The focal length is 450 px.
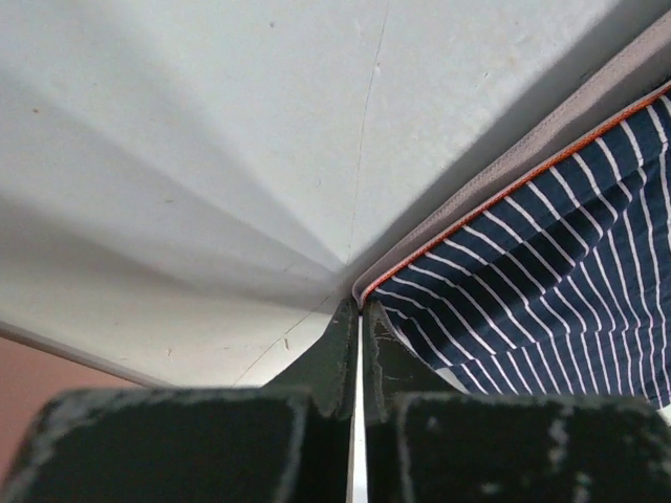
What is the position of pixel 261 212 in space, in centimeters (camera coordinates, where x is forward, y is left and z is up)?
(12.2, 1.9, 1.0)

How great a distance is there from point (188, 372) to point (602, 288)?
0.153 metres

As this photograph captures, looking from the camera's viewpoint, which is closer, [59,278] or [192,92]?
[192,92]

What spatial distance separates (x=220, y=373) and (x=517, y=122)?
0.127m

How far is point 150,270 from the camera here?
0.417 feet

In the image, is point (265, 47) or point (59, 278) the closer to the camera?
point (265, 47)

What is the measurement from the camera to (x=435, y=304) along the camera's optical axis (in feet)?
0.507

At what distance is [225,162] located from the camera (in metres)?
0.110

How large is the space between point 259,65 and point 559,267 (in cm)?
11.1

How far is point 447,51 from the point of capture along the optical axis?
0.103m

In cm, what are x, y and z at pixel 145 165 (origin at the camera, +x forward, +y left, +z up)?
(10.7, 4.4, 2.0)

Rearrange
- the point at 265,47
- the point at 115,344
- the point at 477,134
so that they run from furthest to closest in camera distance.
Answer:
the point at 115,344 → the point at 477,134 → the point at 265,47

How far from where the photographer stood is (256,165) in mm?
112

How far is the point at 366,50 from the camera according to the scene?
99mm

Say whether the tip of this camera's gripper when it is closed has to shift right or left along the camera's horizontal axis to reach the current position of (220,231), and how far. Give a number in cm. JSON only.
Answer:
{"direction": "left", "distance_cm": 3.9}

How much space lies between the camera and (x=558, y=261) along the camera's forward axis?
143 millimetres

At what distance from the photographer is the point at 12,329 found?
0.433ft

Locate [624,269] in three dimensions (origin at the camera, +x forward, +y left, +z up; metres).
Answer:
(0.158, -0.107, -0.007)

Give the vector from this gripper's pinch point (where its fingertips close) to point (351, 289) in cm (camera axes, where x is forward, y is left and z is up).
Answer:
(0.0, 0.3, 0.7)

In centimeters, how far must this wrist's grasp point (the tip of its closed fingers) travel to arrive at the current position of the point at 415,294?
1.9

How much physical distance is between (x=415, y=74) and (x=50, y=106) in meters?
0.078

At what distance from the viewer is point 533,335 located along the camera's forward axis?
0.168 metres

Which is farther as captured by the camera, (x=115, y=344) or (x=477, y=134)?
(x=115, y=344)

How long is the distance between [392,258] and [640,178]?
0.260ft

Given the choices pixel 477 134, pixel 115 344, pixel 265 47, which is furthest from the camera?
pixel 115 344

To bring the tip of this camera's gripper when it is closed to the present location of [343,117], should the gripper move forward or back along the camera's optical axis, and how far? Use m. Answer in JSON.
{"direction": "back", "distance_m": 0.040}
